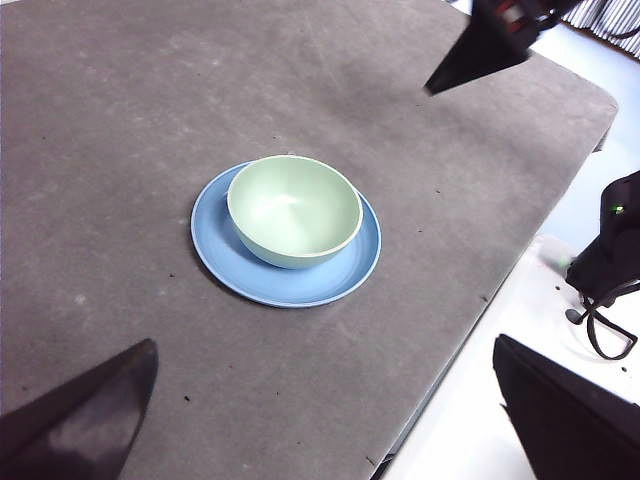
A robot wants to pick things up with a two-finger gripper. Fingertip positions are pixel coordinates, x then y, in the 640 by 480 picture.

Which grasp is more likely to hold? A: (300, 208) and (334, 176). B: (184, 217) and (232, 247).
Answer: A

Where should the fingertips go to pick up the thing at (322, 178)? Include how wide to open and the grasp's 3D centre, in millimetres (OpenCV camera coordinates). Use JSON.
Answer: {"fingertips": [[239, 267], [267, 242]], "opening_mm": 43, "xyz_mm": [-74, 14, 452]}

